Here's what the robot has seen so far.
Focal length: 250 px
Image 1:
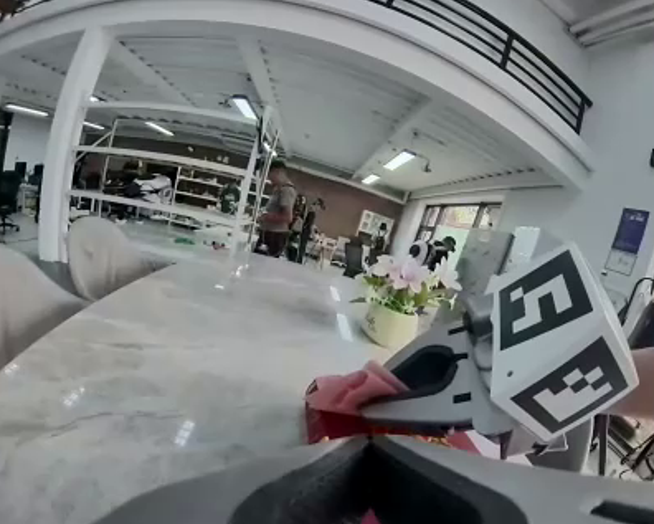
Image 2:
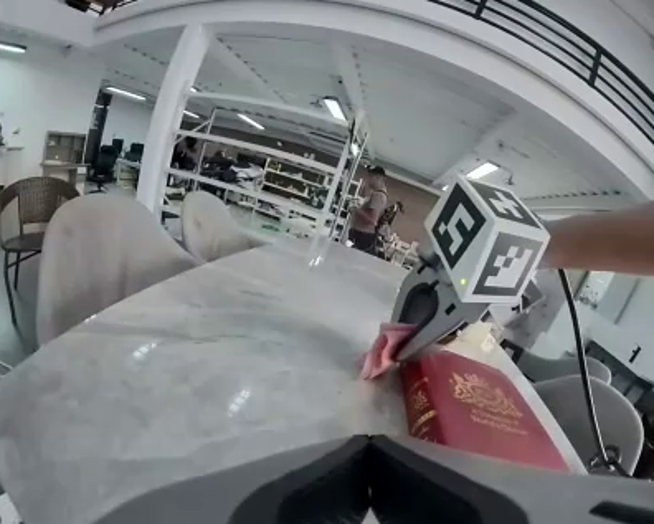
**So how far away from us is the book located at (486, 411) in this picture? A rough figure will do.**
0.2 m

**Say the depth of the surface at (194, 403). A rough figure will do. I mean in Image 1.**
0.2 m

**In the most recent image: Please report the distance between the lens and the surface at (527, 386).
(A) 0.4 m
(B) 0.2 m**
A

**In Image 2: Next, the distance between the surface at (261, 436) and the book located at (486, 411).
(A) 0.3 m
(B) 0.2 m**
B

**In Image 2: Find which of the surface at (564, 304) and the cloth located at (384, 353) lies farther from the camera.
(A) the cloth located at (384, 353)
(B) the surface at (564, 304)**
B

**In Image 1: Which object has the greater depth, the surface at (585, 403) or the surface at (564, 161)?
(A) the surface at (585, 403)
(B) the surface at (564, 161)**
B

